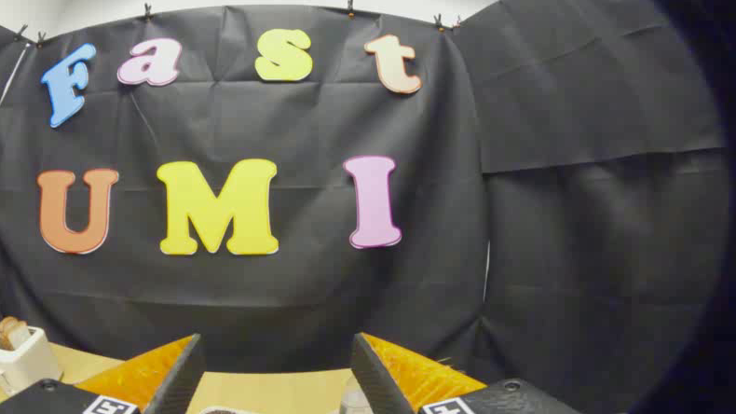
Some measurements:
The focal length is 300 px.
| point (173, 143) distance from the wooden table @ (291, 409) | 82.0cm |
